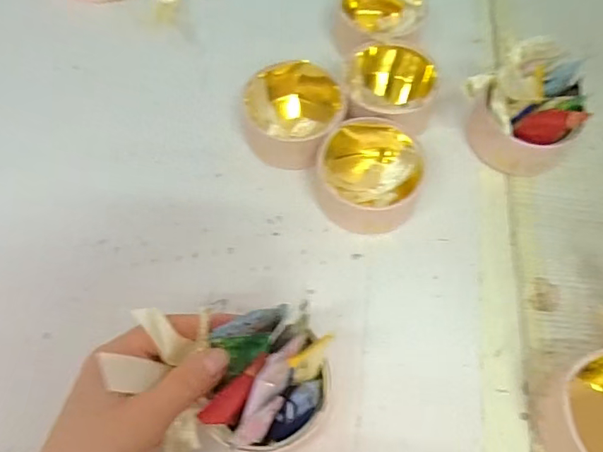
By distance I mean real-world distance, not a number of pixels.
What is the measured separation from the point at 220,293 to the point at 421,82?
0.249 meters

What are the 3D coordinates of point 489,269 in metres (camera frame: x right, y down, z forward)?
(0.146, 0.034, 0.387)

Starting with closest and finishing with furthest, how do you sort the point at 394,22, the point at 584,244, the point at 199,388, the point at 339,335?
the point at 199,388 → the point at 339,335 → the point at 584,244 → the point at 394,22

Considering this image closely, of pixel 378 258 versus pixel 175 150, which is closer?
pixel 378 258

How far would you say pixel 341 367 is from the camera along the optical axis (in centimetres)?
34.8

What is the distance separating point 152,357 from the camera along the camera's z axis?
278mm

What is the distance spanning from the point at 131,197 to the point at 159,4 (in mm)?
213

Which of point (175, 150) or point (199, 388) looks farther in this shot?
point (175, 150)

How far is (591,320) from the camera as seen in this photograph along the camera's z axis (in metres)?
0.364

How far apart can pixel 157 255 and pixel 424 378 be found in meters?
0.214

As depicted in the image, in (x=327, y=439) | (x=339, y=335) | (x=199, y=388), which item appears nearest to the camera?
(x=199, y=388)

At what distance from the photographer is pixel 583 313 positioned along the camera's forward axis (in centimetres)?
36.8

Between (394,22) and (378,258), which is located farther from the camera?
(394,22)

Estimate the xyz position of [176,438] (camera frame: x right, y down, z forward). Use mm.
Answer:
(-70, 119, 281)

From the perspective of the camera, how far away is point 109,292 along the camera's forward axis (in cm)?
36.2

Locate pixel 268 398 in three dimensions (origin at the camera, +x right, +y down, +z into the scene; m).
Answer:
(-0.018, 0.093, 0.269)

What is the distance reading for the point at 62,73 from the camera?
459 millimetres

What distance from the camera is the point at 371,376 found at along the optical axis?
1.139 ft

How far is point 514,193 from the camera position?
419mm

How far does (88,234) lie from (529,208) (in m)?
0.354

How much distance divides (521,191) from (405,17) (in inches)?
7.50

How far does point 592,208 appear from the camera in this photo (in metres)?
0.417

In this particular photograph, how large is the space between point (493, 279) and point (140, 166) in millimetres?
298
